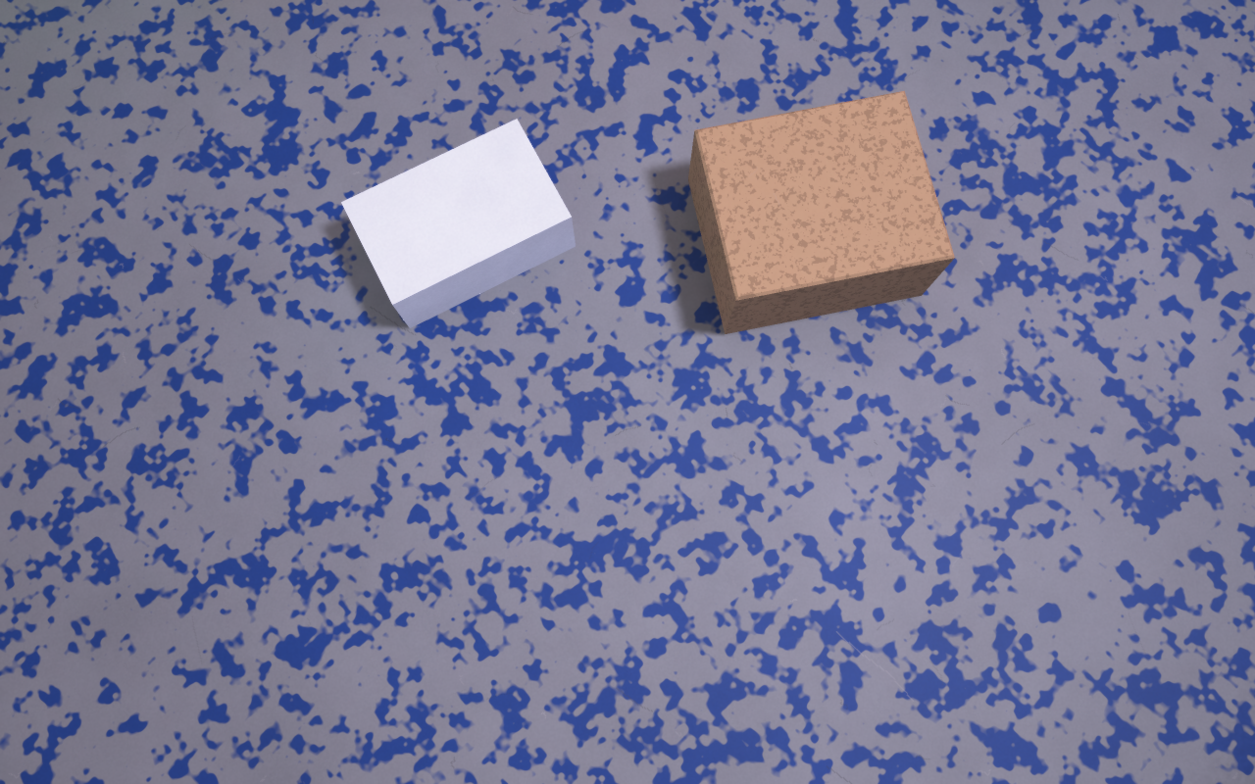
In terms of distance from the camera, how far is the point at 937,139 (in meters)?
0.333

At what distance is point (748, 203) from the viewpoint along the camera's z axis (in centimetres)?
28.9

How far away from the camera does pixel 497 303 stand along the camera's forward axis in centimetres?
31.9

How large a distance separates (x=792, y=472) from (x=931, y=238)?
0.082m

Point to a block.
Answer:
(461, 223)

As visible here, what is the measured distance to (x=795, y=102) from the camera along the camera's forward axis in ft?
1.102

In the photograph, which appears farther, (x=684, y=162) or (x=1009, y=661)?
(x=684, y=162)

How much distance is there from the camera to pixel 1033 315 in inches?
12.52

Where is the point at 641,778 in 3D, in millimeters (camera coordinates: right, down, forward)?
(4, 113, 285)

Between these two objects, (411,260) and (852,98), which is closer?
(411,260)

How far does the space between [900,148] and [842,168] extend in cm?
1.9

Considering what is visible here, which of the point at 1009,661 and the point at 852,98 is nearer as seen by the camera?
the point at 1009,661

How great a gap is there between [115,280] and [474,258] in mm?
124

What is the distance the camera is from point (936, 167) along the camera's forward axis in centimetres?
33.0

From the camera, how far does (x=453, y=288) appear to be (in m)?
0.305

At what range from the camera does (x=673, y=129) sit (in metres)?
0.334

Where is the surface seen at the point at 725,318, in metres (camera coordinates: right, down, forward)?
(0.031, -0.023, 0.309)
